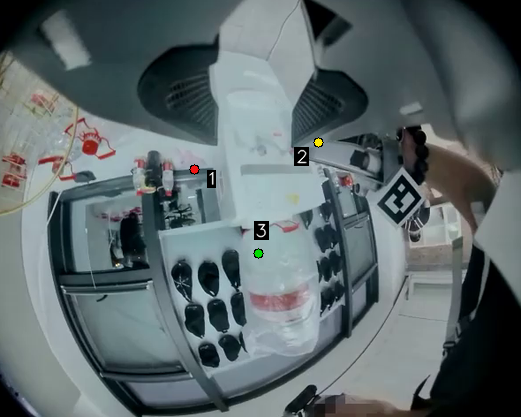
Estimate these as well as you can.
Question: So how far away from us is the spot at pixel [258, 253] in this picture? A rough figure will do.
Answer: 38 cm, roughly.

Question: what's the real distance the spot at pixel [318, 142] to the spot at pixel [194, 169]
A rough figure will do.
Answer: About 95 cm.

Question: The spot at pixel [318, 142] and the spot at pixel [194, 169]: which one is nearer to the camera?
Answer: The closer one is the spot at pixel [318, 142].

